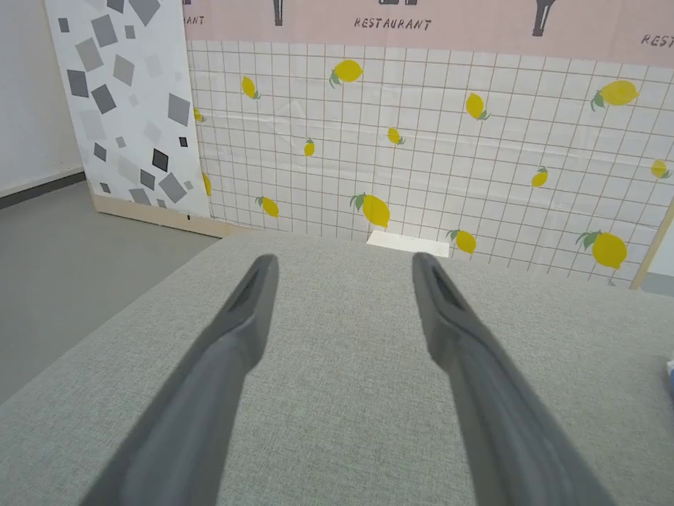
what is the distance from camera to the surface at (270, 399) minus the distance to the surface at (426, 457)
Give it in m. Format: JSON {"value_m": 0.035}
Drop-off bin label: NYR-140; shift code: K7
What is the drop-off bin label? The drop-off bin label is NYR-140.
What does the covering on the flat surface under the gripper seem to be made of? It seems to be made of a grey woven fabric or carpet-like material.
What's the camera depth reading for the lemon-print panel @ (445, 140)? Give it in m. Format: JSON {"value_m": 0.858}
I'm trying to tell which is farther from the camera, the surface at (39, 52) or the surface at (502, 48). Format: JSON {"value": "surface at (39, 52)"}
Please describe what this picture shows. Two dark gripper fingers reach over a mostly empty grey textured surface, with patterned sheets standing behind it, including one with yellow lemons on a grid and one with grey squares.
